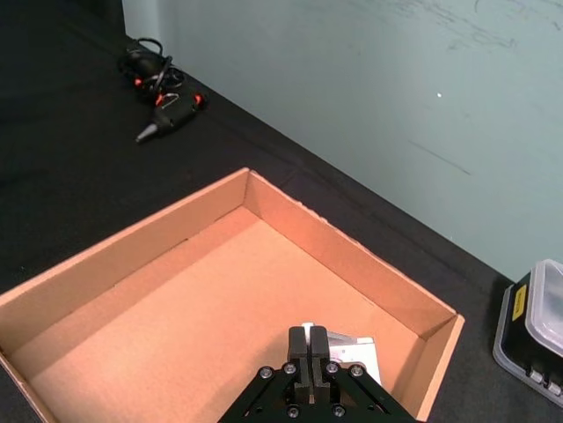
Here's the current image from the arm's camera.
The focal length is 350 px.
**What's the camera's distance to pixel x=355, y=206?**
0.357 meters

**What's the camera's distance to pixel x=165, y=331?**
0.218 meters

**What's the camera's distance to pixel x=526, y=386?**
0.251 meters

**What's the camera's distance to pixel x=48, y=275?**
0.186 meters

